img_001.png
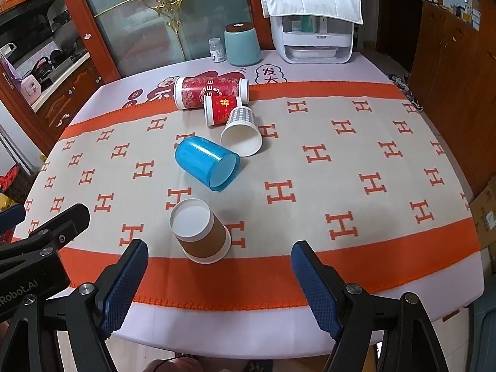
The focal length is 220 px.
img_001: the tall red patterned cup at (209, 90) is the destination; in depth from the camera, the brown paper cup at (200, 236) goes farther
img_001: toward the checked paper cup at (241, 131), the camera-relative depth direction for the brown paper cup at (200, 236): farther
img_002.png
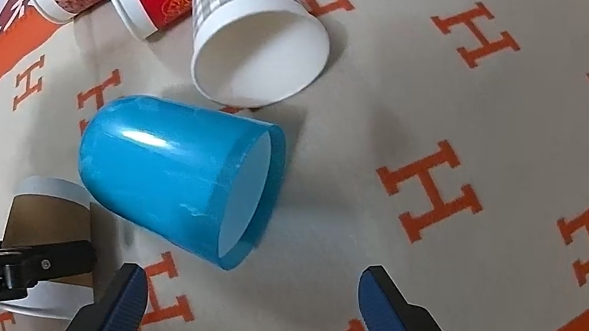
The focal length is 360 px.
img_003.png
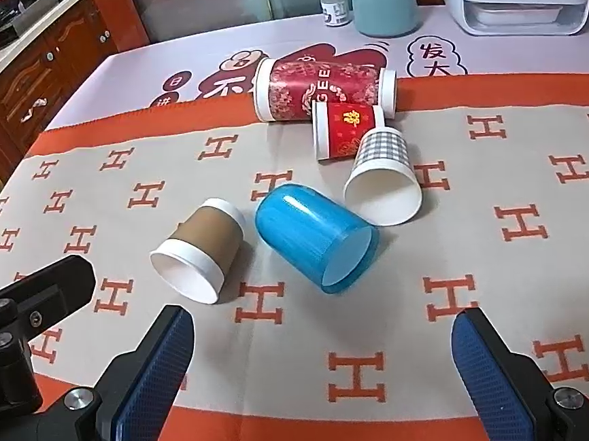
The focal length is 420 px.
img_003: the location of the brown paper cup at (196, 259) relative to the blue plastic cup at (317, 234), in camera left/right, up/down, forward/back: 10.8 centimetres left, 2.3 centimetres down and 0.4 centimetres forward
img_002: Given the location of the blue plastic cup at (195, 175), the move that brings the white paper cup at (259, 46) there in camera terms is 2.9 centimetres left, 7.4 centimetres down and 4.0 centimetres back.
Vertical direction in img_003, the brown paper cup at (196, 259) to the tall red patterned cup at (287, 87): up.
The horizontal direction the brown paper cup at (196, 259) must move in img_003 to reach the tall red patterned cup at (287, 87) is right.
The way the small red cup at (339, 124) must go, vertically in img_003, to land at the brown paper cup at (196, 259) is down.
